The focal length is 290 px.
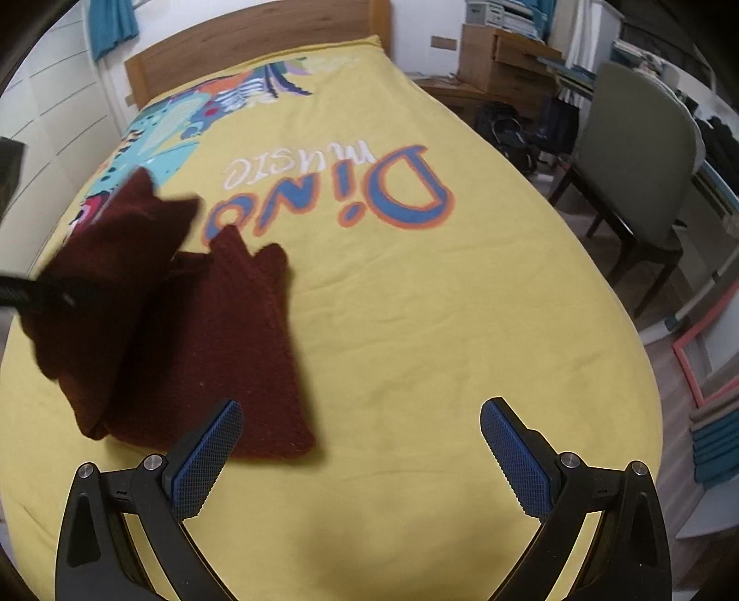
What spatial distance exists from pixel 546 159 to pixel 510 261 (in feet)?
5.42

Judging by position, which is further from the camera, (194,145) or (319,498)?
(194,145)

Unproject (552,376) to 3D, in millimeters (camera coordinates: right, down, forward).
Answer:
(183, 59, 231)

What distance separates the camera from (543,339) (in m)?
0.25

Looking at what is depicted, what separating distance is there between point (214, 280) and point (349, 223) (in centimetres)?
17.1

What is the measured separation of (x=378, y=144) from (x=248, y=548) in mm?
618

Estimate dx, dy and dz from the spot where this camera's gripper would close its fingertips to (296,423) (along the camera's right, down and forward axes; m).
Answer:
(-0.055, 0.049, 0.082)

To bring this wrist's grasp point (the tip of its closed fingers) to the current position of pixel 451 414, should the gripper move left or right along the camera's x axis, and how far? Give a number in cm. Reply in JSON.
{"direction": "right", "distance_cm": 7.2}

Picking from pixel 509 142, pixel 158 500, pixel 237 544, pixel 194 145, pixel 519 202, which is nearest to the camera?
pixel 158 500

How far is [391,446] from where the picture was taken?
0.691 feet

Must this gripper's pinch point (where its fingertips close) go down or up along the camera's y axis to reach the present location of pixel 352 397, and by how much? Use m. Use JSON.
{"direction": "down", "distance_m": 0.032}

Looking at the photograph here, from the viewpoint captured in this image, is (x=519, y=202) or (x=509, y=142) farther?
(x=509, y=142)

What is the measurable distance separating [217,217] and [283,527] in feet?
1.29

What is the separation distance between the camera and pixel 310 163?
0.43 metres

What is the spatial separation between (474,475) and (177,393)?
0.27m

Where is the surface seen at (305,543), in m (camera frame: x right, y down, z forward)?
(-0.047, 0.180, 0.170)

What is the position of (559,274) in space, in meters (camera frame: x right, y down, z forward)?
(0.246, -0.052, 0.297)

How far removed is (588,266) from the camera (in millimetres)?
310

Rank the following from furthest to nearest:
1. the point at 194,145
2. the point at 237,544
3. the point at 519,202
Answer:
the point at 194,145 > the point at 519,202 > the point at 237,544

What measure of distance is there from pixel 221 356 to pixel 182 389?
0.05 meters

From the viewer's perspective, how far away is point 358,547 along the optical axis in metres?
0.17

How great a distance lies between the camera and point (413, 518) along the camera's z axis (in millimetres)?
179

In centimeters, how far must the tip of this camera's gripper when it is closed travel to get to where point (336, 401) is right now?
11.0

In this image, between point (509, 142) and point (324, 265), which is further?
point (509, 142)

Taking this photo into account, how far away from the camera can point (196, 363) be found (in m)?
0.23

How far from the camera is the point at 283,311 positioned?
27.4 centimetres

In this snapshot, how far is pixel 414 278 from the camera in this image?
29.0 cm
